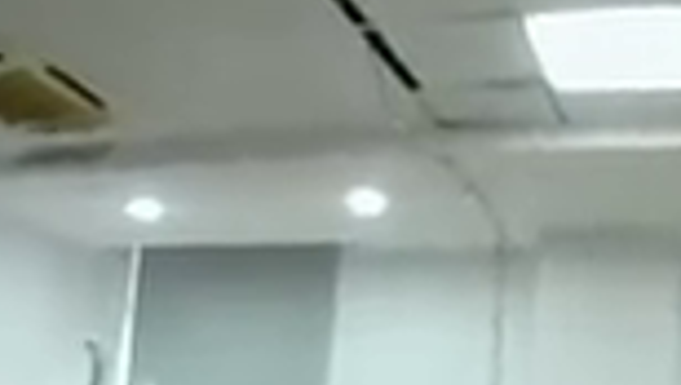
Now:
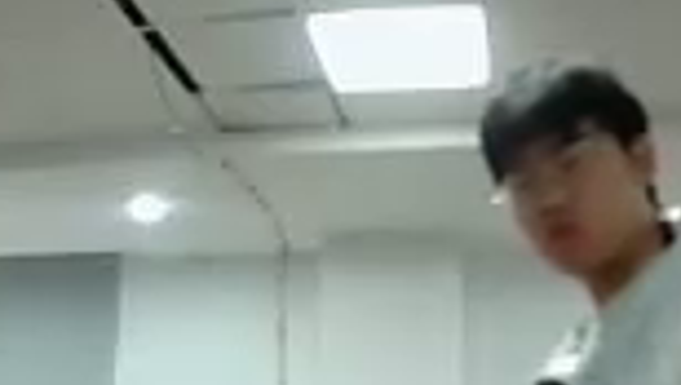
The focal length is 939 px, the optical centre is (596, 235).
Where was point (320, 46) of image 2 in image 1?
[539, 47]
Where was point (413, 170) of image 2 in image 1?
[631, 170]
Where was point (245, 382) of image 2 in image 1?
[458, 373]
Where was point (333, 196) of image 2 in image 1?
[552, 194]
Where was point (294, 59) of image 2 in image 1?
[513, 59]
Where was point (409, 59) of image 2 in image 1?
[627, 61]
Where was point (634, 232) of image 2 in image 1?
out of view
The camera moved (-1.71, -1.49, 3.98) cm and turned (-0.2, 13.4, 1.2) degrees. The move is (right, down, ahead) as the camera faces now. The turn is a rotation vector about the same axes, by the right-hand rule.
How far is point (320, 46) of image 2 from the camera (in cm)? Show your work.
Same point in image 1: (539, 47)
Lens distortion: too large to triangulate
Depth ≈ 311.2 cm
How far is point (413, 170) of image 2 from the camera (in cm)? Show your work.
Same point in image 1: (631, 170)
Lens distortion: small
With the camera's turn undone = (631, 170) rotated by (0.2, -13.4, -1.2) degrees = (408, 167)
Parallax in x = 408 - 413 = -5 px, too small to triangulate
Depth ≈ 414.8 cm
